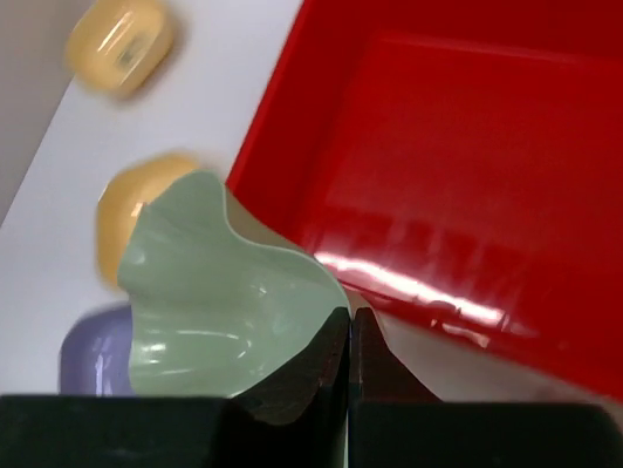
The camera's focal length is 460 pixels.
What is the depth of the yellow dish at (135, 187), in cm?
50.0
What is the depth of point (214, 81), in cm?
54.0
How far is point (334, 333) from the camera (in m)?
0.115
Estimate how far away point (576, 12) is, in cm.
37.0
